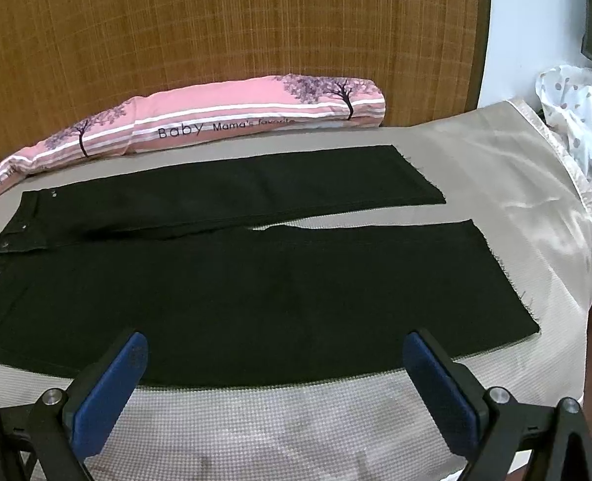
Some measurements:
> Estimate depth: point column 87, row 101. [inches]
25.1 inches
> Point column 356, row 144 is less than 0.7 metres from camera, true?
Yes
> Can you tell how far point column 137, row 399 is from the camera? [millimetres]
216 millimetres
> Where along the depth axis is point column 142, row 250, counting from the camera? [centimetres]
35.2 centimetres
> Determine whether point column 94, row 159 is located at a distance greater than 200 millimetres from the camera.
Yes
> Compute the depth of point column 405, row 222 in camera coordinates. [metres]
0.406 metres
